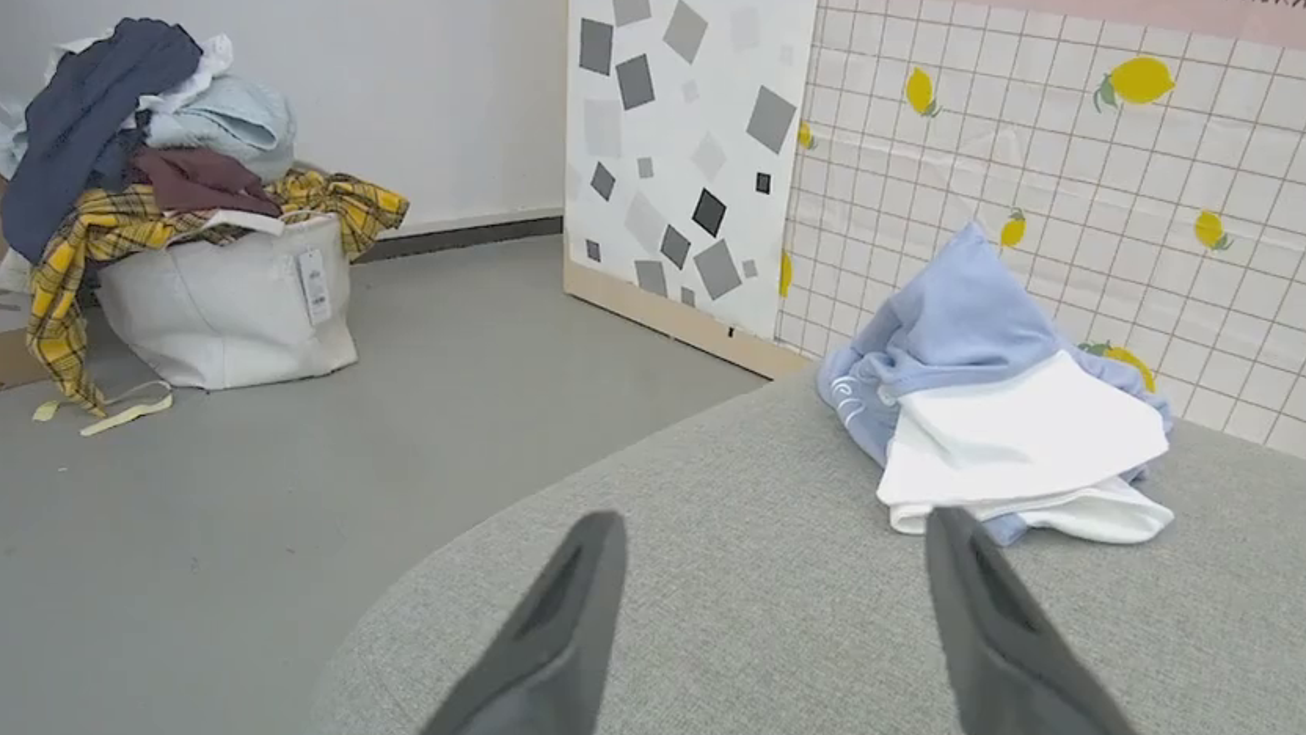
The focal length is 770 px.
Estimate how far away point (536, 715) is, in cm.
7.7
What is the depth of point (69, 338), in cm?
100.8
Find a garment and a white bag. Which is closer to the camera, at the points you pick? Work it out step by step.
Garment: pixel (953, 313), depth ≈ 36.1 cm
White bag: pixel (215, 305), depth ≈ 108.7 cm
Compare the depths: 36.1 < 108.7
Closer to the camera: garment
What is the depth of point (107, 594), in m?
0.796
